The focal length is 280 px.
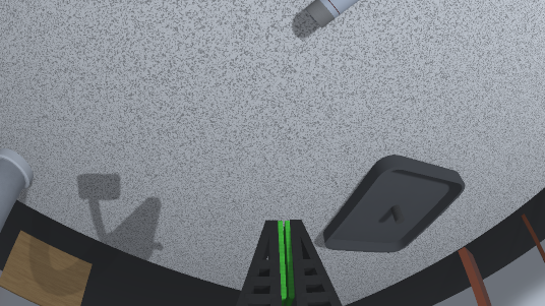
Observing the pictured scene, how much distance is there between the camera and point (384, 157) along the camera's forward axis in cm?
40.1

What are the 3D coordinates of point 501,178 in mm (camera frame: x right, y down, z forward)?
(493, 49, 465)

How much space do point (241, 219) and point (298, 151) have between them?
0.578ft

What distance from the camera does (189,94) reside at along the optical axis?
12.41 inches

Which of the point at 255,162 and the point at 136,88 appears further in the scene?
the point at 255,162

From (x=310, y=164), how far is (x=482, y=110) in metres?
0.287

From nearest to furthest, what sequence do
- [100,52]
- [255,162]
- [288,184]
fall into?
[100,52] < [255,162] < [288,184]

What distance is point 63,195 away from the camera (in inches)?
16.67

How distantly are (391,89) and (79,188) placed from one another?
51.4 cm

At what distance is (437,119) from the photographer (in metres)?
0.358

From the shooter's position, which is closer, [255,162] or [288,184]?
[255,162]

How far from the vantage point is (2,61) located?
9.52 inches

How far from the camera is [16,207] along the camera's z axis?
4.607 feet

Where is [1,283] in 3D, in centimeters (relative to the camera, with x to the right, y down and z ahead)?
(-201.1, 96.5, 123.4)

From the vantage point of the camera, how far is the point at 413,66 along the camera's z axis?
0.997 feet

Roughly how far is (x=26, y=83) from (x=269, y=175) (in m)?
0.380

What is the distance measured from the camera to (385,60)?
0.299 metres
